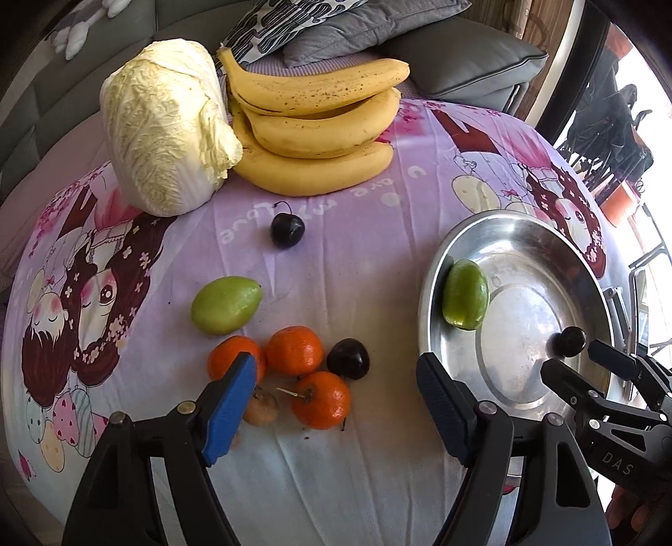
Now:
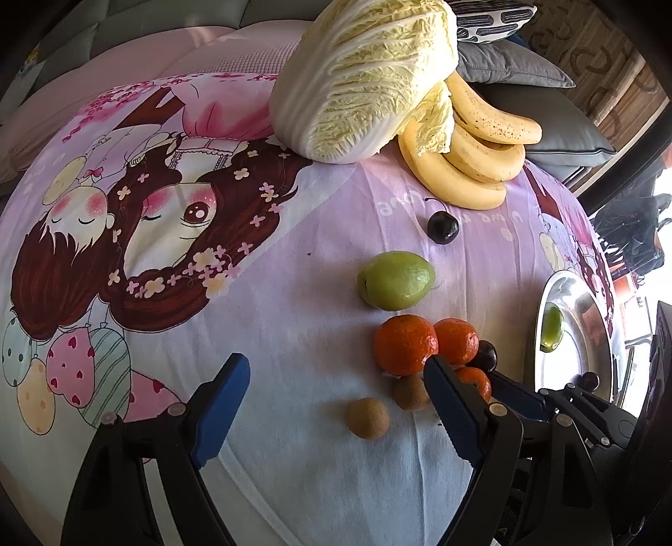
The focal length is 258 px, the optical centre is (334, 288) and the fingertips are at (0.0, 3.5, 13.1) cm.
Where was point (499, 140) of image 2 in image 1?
[337, 104]
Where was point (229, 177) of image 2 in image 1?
[120, 258]
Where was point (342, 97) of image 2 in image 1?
[139, 173]
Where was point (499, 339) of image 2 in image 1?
[381, 329]
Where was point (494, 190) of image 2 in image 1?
[362, 157]
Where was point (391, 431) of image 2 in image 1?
[250, 444]
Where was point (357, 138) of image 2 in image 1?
[176, 190]
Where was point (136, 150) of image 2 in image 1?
[69, 255]
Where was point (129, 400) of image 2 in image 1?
[94, 433]
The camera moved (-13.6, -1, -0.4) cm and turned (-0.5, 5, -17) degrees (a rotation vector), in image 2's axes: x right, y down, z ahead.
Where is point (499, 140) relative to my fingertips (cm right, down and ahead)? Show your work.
Match in image 1: (337, 104)
Lens distortion: too large to triangulate
Estimated depth ~ 19.2 cm
Right of the camera ~ 16.9 cm
Down from the camera ~ -15.3 cm
Offset = (right, down, depth) - fingertips = (16.9, -15.3, 19.2) - (0.0, 3.5, 13.1) = (16.9, -18.8, 6.1) cm
Between the fingers? no
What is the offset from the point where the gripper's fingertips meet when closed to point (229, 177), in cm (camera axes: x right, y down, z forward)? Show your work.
Match in image 1: (120, 258)
Lens distortion: too large to triangulate
Estimated depth ~ 18.6 cm
Right of the camera ~ -8.7 cm
Down from the camera ~ -9.2 cm
Offset = (right, down, depth) - fingertips = (-8.7, -9.2, 18.6) - (0.0, 3.5, 13.1) = (-8.7, -12.7, 5.5) cm
Between the fingers? no
